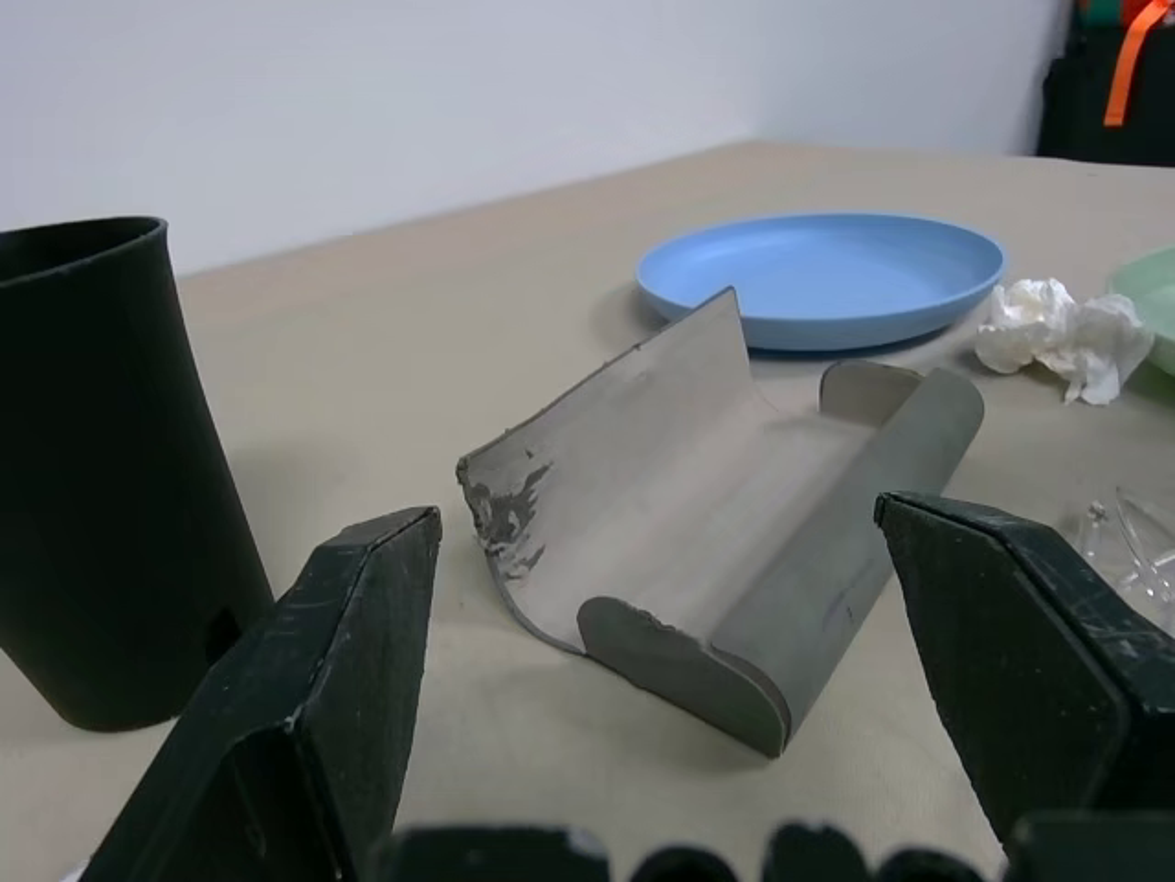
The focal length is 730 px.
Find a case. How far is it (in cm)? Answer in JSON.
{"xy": [735, 533], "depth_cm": 23.6}
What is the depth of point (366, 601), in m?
0.072
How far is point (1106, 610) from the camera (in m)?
0.066
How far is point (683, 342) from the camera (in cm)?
27.3
